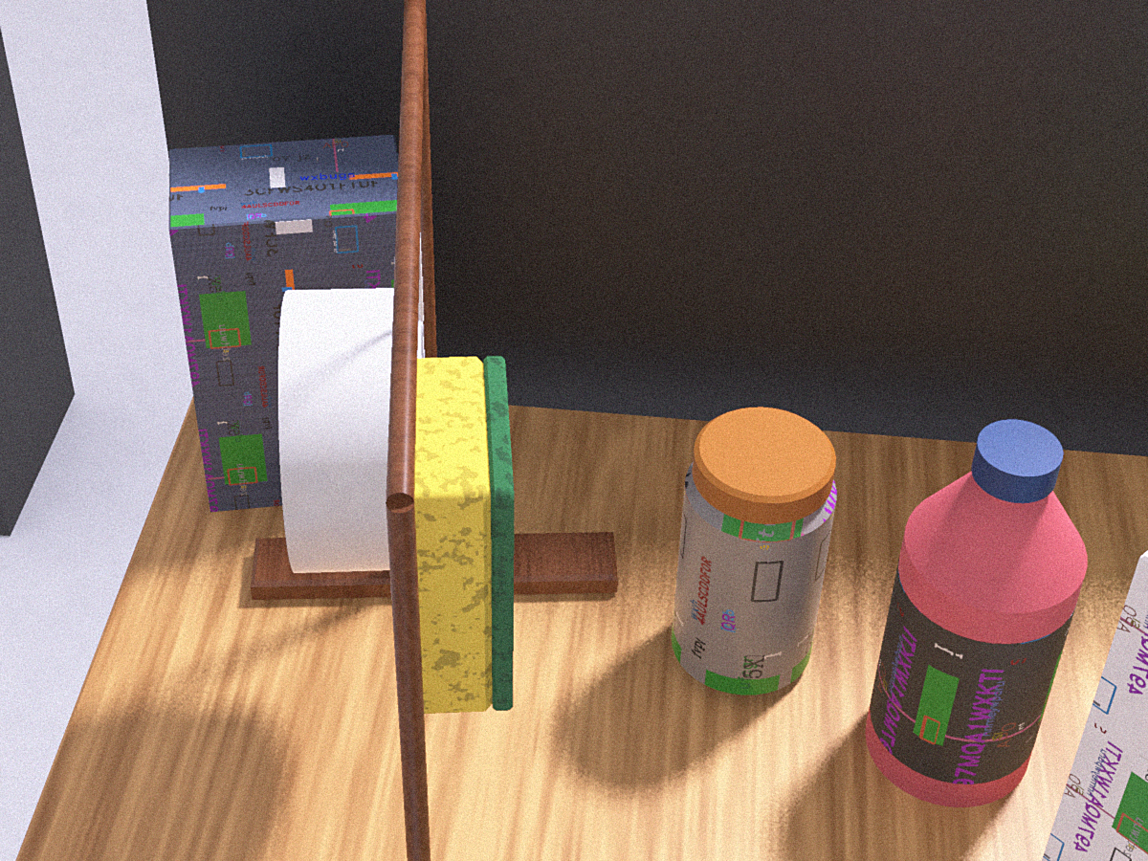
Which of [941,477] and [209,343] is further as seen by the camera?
[941,477]

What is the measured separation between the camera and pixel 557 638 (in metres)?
0.800

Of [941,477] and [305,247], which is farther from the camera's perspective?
[941,477]

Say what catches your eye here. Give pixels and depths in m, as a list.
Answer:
- sponge (465, 534): 0.482 m
- jar (753, 550): 0.715 m

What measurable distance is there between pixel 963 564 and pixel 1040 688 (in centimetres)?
7.2

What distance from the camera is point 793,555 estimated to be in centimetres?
72.0

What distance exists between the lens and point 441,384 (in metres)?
0.505

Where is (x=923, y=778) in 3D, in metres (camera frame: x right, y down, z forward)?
(0.138, 0.137, 0.733)

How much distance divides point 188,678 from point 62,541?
124.5cm

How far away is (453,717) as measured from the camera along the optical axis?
2.516 feet

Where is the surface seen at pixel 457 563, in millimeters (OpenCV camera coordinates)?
(-31, 35, 489)

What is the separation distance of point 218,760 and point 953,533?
0.306 metres

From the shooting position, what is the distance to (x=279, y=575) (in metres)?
0.808

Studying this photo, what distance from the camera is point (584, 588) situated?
81.6 centimetres

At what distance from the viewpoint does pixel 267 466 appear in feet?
2.753

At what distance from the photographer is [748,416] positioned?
2.412ft

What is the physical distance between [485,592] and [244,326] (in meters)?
0.321

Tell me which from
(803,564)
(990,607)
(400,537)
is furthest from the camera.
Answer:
(803,564)
